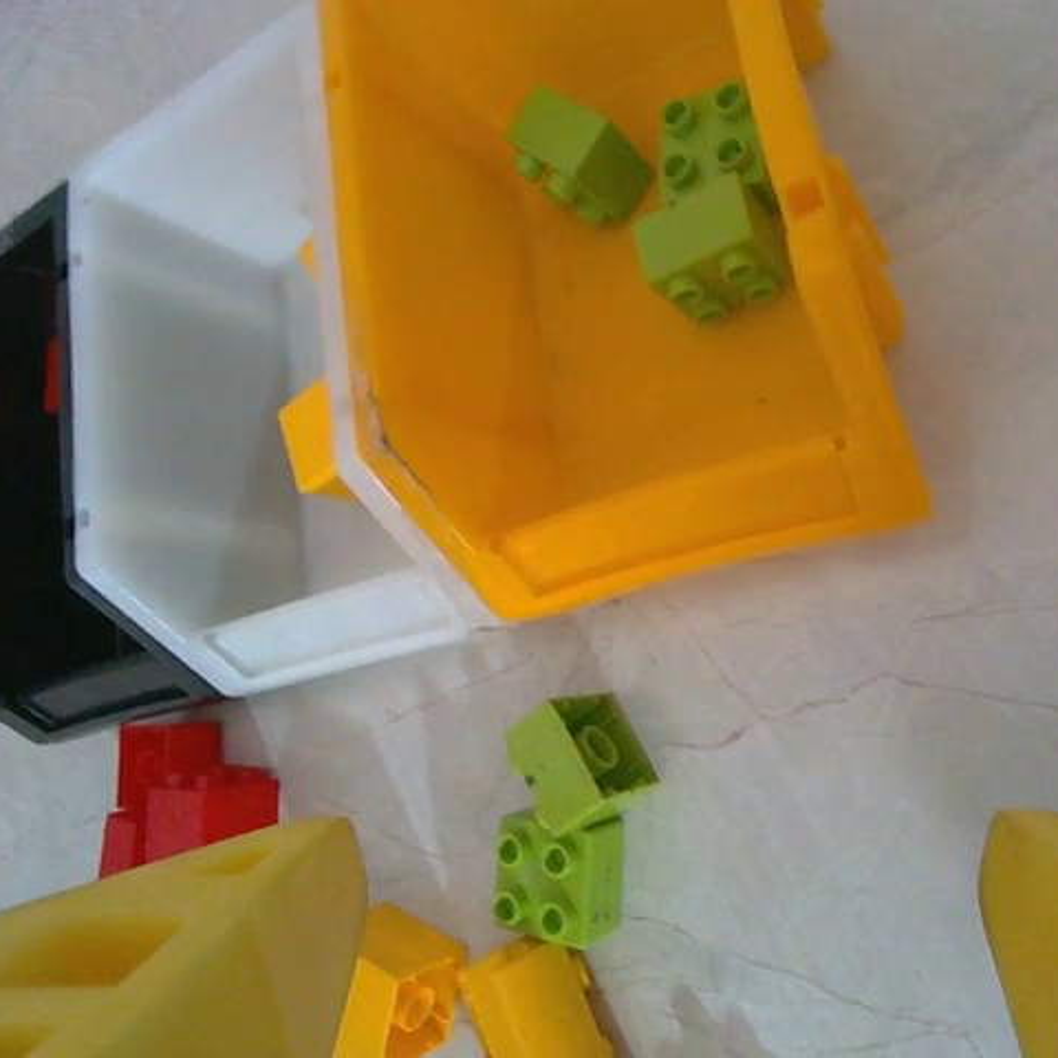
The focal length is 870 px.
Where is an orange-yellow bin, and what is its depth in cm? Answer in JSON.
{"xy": [589, 446], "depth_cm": 26.7}
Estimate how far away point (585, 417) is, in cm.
26.9
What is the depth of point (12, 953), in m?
0.065
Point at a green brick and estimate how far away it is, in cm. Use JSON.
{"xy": [574, 750], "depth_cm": 22.8}
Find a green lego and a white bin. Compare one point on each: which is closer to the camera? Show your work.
Green lego: at (589, 166), depth ~ 24.7 cm
White bin: at (272, 585), depth ~ 31.2 cm
Comparison: 24.7 < 31.2
Closer: green lego
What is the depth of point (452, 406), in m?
0.231
